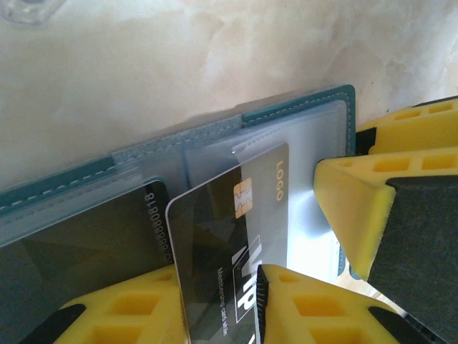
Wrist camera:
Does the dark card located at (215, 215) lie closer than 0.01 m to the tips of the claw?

No.

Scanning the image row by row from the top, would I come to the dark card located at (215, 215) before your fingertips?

Yes.

